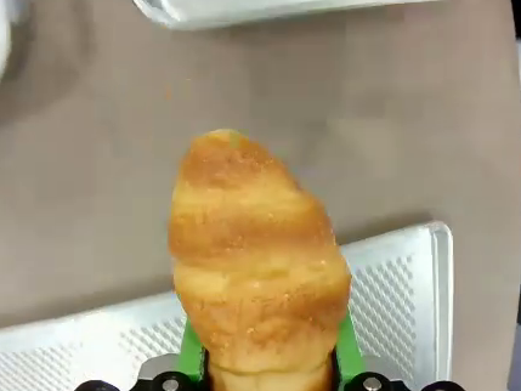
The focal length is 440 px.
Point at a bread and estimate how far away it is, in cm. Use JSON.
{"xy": [256, 256], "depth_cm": 11.0}
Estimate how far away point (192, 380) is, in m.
0.107
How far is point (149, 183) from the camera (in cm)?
26.2
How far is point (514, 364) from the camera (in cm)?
157.8
